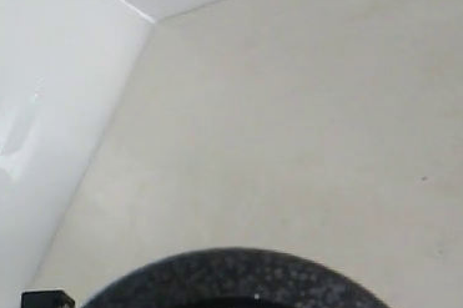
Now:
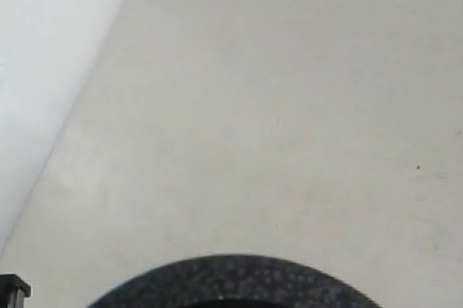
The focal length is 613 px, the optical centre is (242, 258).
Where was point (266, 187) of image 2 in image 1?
[285, 201]
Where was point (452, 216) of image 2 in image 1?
[455, 223]
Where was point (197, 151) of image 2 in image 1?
[221, 168]
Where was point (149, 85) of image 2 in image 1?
[175, 107]
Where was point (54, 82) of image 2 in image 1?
[86, 107]
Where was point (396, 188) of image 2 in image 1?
[404, 199]
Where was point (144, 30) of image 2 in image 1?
[170, 55]
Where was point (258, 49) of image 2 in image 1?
[277, 70]
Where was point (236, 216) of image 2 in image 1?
[257, 228]
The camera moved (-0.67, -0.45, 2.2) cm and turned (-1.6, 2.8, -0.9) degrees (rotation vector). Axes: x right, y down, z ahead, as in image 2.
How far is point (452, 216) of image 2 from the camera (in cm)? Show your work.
Same point in image 1: (455, 223)
Lens distortion: small
Corrected for the turn = (455, 223) rotated by (1.6, -2.8, 0.9) degrees = (423, 210)
Shift in x = 423 - 452 = -29 px
Pixels from centre = 423 - 242 = 181 px
Depth = (focal length * move right - pixels from centre * move ahead) / shift = (613 * (-0.67) - 181 * 2.2) / (-29) = (-410.71 - 398.2) / (-29) = -808.91 / (-29) = 27.9 cm
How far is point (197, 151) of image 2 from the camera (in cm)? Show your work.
Same point in image 1: (221, 168)
Lens distortion: small
Corrected for the turn = (221, 168) rotated by (1.6, -2.8, 0.9) degrees = (192, 150)
Shift in x = 192 - 197 = -5 px, too small to triangulate
Depth ≈ 51.5 cm
